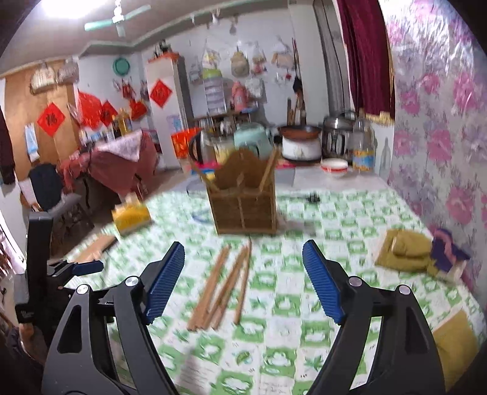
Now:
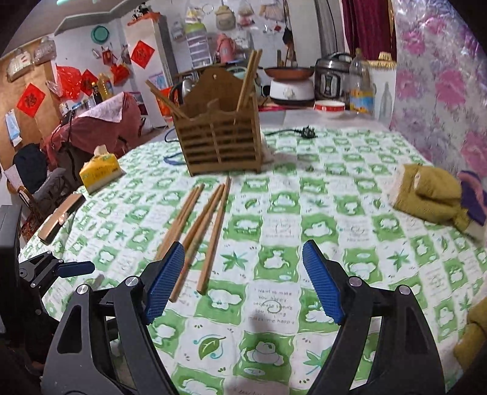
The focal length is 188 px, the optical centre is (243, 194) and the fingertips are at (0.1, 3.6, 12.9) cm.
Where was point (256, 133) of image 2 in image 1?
[273, 208]
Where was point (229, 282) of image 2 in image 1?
[255, 318]
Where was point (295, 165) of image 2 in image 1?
[302, 231]
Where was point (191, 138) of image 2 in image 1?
[222, 207]
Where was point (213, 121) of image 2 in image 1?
[240, 196]
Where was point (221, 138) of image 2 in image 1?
[245, 209]
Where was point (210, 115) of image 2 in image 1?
[239, 193]
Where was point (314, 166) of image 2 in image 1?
[316, 232]
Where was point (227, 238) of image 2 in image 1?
[252, 288]
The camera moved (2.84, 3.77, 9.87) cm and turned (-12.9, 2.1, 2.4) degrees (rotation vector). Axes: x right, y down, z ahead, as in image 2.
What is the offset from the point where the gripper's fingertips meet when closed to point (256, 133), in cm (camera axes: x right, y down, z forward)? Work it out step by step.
In image 1: (273, 208)
Lens distortion: too large to triangulate
Depth: about 29.6 cm
Right of the camera: about 2.1 cm
Down from the camera: about -10.0 cm
From the fingertips = (right, down, depth) - fingertips = (2.1, -10.0, 29.6) - (0.1, 3.6, 12.9) = (2.0, -13.6, 16.7) cm
Between the fingers? no
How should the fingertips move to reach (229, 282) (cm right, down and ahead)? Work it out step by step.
In image 1: (255, 318)
Lens distortion: too large to triangulate
Depth: about 16.7 cm
Right of the camera: about -1.4 cm
Down from the camera: about 8.6 cm
From the fingertips = (right, down, depth) - fingertips = (-1.4, 8.6, 16.7) - (0.1, 3.6, 12.9) = (-1.5, 5.0, 3.8) cm
Between the fingers? no
